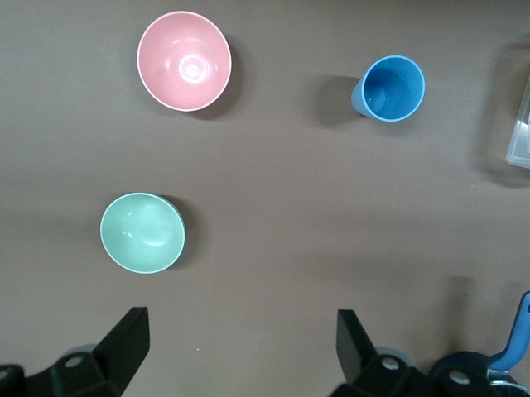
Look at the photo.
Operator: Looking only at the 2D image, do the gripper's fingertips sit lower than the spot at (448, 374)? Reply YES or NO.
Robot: NO
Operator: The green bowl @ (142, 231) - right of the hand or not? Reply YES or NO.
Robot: NO
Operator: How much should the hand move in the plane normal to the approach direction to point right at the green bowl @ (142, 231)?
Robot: left 20.2 centimeters and down 4.2 centimeters
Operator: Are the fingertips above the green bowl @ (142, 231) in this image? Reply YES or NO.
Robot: NO
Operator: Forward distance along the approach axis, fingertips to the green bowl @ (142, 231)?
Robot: 39.4 centimeters
